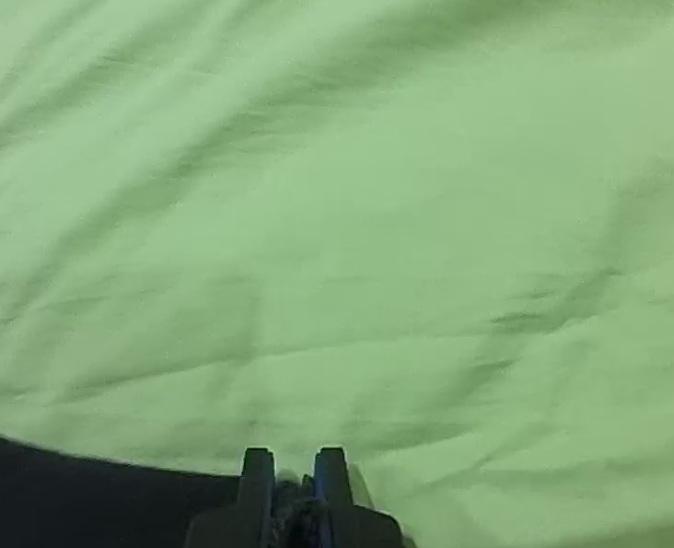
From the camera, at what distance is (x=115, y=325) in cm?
17.5

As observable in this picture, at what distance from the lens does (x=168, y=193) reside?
0.620ft

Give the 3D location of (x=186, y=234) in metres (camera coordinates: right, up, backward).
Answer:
(-0.049, 0.013, -0.181)

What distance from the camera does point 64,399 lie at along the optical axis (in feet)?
0.564

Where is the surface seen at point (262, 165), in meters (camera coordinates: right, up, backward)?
(-0.024, 0.036, -0.185)

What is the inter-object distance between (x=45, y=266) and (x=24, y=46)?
0.145 m

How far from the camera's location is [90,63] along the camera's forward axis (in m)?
0.226

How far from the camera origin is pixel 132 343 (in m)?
0.171

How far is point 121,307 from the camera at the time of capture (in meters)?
0.176

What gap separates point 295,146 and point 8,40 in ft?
0.660

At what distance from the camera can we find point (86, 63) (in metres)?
0.227

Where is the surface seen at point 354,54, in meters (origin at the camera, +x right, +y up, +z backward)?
(0.007, 0.078, -0.191)

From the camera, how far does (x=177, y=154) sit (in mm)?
191

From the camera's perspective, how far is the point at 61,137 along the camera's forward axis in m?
0.215

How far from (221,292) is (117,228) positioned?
51 millimetres
